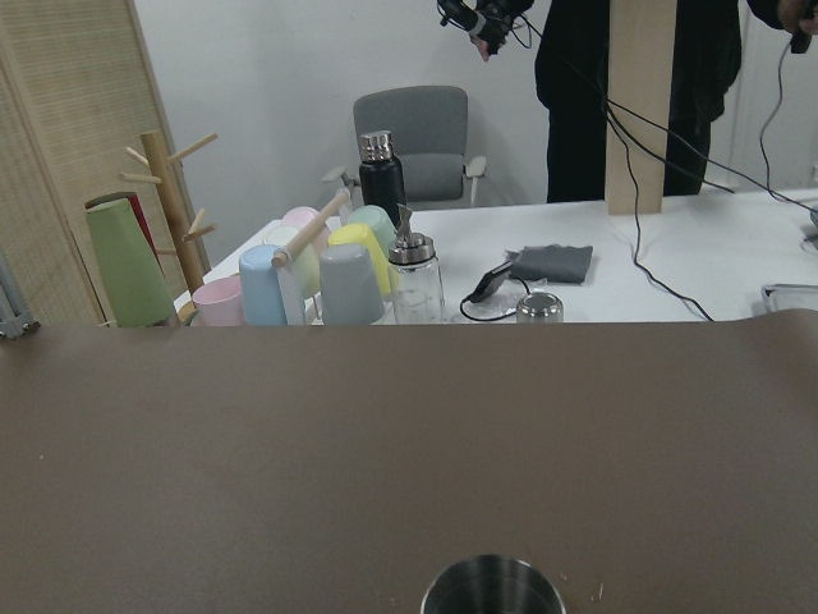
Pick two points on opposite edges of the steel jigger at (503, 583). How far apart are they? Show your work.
Real size ≈ 6.7 cm
Endpoints: (431, 583), (551, 583)
Size in pixels = 551 − 431 = 120 px
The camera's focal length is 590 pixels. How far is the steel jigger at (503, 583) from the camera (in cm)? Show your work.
Depth = focal length × real size ÷ size in pixels = 590 × 6.7 ÷ 120 = 32.9 cm
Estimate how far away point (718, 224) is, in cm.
101.2
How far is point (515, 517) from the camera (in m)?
0.375
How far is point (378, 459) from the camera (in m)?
0.440
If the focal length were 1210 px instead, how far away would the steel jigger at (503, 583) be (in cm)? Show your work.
Depth = focal length × real size ÷ size in pixels = 1210 × 6.7 ÷ 120 = 67.6 cm
